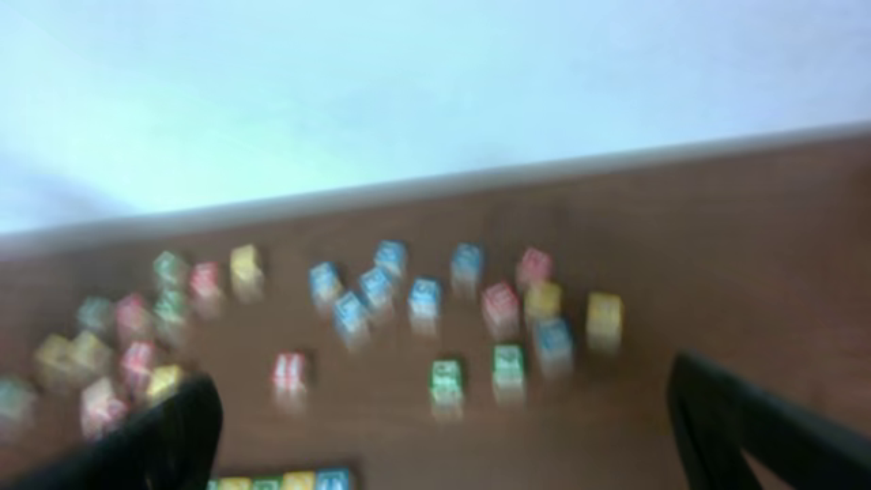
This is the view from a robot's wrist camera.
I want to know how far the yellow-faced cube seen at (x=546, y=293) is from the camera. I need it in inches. 18.9in.
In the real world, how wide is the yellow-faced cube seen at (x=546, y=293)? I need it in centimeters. 3.6cm.
